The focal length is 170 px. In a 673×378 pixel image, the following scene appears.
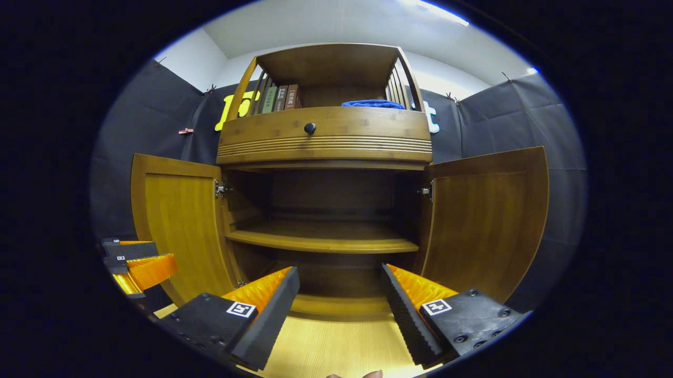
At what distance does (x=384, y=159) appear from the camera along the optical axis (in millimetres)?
341

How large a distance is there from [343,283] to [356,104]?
73.2 cm

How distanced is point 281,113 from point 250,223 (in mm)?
416

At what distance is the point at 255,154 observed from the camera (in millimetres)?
344

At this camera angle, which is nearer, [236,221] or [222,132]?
[222,132]

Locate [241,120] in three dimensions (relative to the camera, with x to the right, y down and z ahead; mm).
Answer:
(-248, -212, 344)

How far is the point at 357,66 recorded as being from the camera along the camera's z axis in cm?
52.3

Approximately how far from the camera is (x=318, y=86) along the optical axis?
689mm

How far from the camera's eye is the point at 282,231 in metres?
0.49

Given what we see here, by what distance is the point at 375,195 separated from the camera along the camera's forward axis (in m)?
0.70

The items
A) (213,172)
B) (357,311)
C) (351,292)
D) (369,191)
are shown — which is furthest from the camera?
(369,191)

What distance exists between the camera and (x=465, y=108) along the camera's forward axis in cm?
84.2

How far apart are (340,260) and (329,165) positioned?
22.01 inches

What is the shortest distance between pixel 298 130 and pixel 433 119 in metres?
1.02

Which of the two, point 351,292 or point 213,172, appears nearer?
point 213,172

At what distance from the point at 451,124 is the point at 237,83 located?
1505mm

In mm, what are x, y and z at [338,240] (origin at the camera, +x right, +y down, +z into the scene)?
(1, 142, 434)

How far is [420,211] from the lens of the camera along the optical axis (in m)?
0.36

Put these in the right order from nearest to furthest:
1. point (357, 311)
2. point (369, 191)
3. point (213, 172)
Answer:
point (213, 172) → point (357, 311) → point (369, 191)

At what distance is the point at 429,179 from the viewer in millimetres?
325

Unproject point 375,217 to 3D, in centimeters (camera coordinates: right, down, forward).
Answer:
(16.2, 11.9, 70.2)

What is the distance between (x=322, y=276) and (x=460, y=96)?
1.71 metres

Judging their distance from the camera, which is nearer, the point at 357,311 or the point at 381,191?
the point at 357,311
